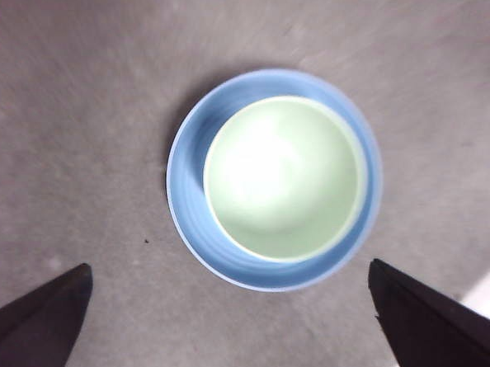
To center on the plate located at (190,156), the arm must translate left.
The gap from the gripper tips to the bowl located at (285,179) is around 0.248m.
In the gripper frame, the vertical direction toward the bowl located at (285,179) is down.
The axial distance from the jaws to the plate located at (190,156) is 0.220m.
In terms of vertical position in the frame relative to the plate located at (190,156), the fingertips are further down.
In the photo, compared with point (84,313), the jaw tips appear higher.
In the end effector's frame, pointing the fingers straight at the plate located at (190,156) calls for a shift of 0.038m left and 0.026m down.
